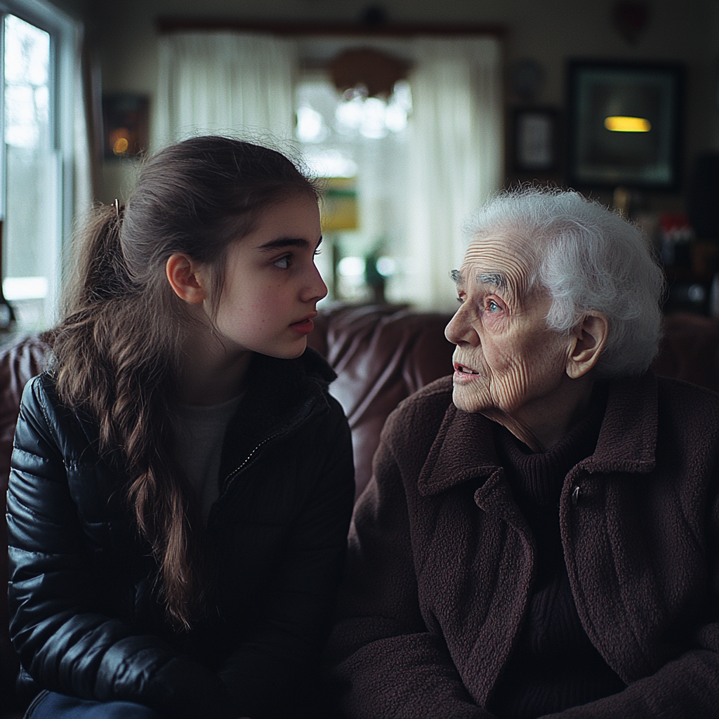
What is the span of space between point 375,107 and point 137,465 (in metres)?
4.65

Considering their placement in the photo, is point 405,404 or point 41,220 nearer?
point 405,404

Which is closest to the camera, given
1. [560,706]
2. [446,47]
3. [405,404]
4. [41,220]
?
[560,706]

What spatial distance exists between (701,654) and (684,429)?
34 centimetres

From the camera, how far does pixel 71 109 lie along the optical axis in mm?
4652

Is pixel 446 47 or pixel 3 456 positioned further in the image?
pixel 446 47

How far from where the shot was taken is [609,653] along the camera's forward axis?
104 centimetres

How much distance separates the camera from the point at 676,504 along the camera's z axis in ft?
3.58

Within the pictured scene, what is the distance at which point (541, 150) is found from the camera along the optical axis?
5379 mm

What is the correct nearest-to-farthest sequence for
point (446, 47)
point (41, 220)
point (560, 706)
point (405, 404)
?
point (560, 706) → point (405, 404) → point (41, 220) → point (446, 47)

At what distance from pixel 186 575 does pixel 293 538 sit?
19 cm

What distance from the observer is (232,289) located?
1075 mm

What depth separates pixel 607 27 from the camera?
5348mm

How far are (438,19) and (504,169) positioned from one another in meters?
1.21

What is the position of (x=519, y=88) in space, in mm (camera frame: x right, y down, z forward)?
(1208, -2053, 5316)

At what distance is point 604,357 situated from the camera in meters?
1.19

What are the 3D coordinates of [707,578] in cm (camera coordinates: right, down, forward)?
(54, 34, 109)

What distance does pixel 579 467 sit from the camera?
1.10 m

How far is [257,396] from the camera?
121cm

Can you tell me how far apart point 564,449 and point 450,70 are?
15.2 ft

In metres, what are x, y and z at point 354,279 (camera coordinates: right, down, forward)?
(-0.03, -0.61, 5.36)

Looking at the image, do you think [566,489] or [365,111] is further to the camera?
[365,111]

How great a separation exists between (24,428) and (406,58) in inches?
190
